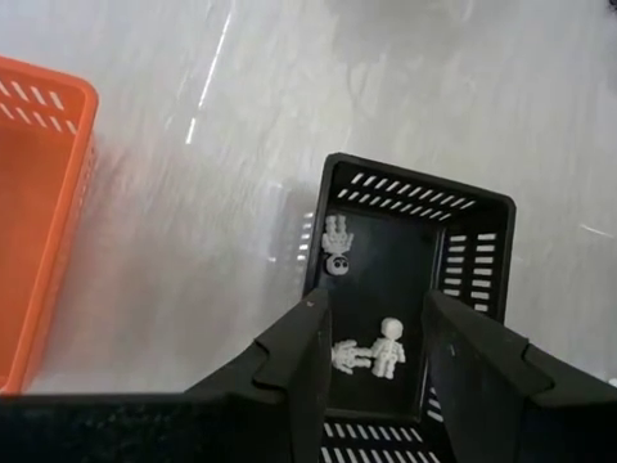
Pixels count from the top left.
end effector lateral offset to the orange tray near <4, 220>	Left by 17.9cm
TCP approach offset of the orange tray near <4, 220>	9.9cm
